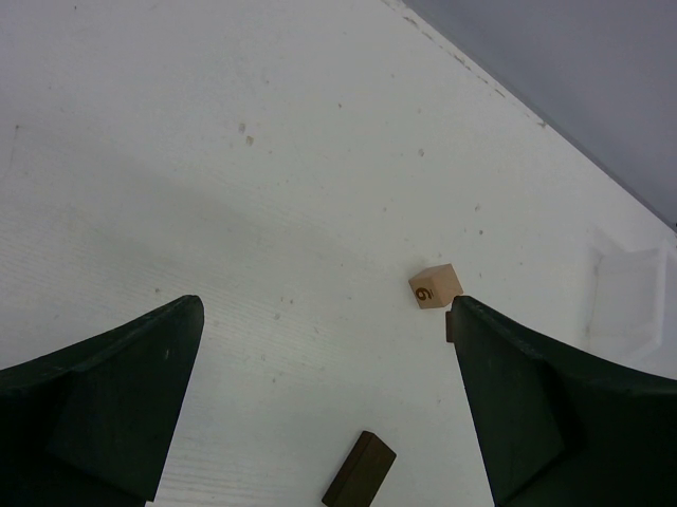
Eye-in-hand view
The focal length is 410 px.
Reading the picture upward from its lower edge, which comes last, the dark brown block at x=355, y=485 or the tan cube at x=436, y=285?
the tan cube
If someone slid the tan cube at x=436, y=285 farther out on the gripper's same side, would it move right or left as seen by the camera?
right
